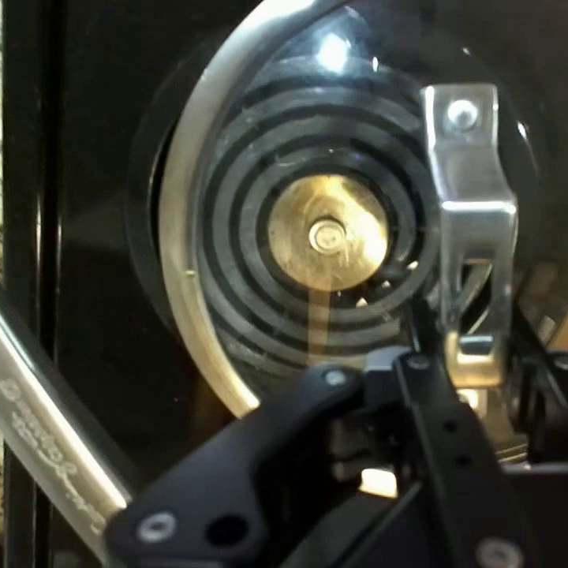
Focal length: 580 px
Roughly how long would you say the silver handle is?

7.8 cm.

